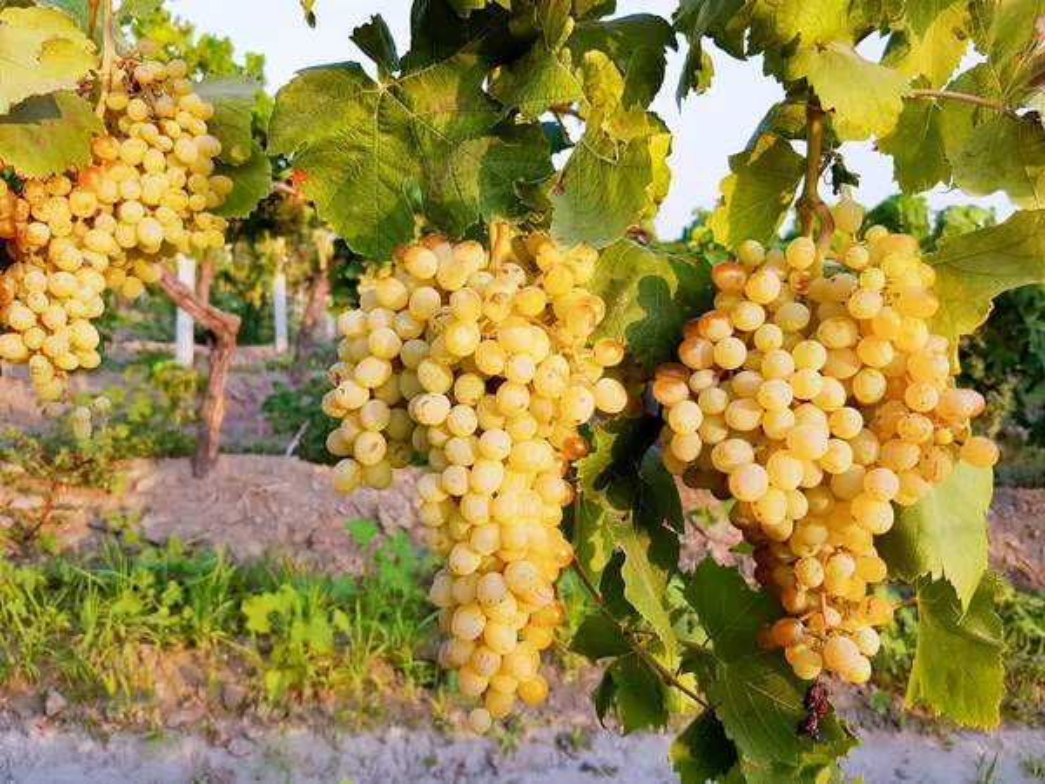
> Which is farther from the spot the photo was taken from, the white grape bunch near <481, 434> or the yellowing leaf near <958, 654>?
My answer is the yellowing leaf.
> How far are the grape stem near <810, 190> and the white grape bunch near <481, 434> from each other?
Around 237 millimetres.
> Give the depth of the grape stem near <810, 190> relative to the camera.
Maybe 764 millimetres.
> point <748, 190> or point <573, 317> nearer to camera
I'd say point <573, 317>.
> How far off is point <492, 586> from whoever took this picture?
Maybe 683 millimetres.
